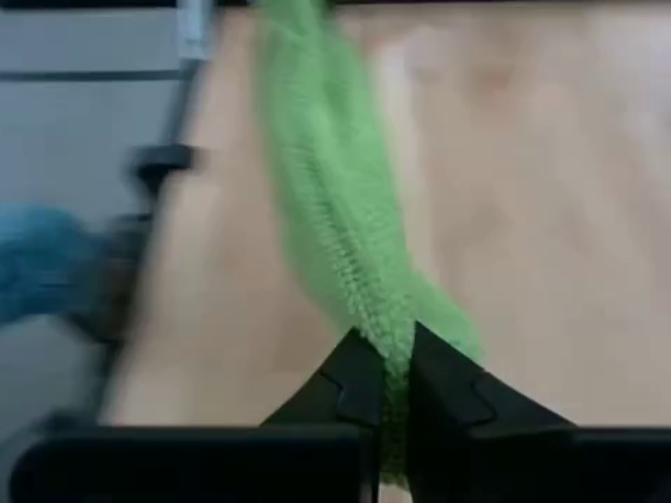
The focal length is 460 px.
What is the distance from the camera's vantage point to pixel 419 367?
77mm

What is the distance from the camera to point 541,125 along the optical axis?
1.382 feet

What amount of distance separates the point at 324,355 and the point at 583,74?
1.302 ft

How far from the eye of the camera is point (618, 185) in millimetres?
378

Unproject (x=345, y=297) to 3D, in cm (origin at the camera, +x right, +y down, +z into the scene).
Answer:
(0.2, 1.1, 10.4)

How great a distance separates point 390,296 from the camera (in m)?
0.102

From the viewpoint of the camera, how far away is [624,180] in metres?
0.381

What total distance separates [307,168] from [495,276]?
24.5 cm

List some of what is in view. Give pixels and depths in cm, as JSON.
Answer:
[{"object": "towel", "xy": [378, 315], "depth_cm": 10.0}]

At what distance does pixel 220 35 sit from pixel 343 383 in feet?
1.742

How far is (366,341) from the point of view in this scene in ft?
0.287

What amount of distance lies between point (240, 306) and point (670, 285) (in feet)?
1.015

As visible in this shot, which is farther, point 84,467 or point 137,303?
point 137,303

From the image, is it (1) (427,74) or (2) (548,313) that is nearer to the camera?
(2) (548,313)

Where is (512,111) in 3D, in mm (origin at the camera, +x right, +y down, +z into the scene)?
(169, -134, 433)

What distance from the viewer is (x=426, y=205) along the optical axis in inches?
14.55

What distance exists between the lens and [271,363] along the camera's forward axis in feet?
0.974

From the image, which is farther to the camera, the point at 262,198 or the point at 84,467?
the point at 262,198
